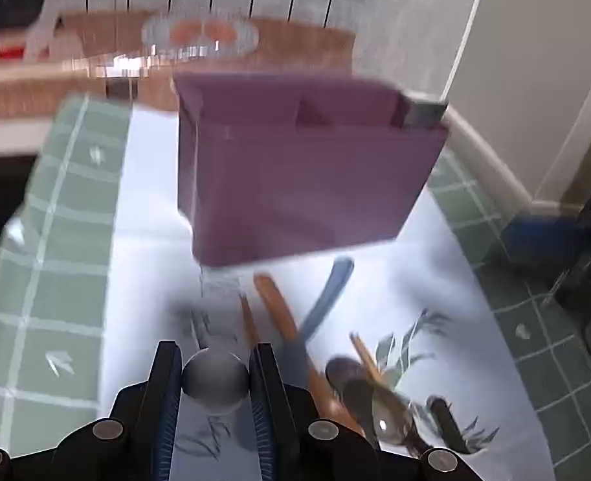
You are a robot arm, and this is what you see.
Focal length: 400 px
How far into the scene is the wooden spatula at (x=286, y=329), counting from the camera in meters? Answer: 0.248
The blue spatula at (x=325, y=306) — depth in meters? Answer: 0.270
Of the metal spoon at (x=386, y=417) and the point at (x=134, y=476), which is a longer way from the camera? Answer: metal spoon at (x=386, y=417)
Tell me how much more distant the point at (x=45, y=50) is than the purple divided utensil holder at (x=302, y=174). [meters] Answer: 0.071
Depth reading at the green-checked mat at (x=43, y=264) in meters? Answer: 0.220
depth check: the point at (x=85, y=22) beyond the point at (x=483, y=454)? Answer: yes
